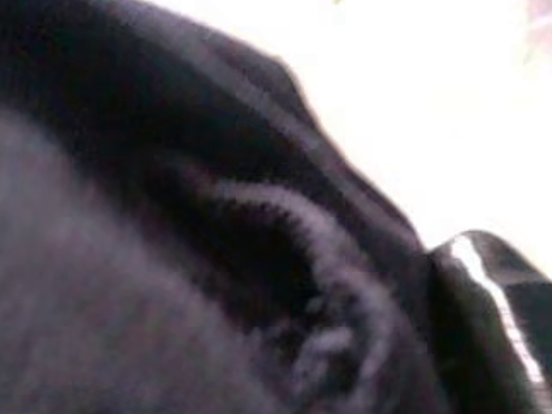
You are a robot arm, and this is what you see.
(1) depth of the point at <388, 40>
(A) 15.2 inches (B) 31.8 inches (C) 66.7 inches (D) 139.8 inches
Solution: B
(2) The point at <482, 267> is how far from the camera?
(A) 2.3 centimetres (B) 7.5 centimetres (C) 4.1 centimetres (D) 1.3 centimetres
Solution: B
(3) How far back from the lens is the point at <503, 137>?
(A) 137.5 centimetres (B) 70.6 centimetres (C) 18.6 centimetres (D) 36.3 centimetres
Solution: B
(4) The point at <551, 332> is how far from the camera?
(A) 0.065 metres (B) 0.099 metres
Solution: A
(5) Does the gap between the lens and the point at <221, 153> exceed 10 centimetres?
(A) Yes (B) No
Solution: B
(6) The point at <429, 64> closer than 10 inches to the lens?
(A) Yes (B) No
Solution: B
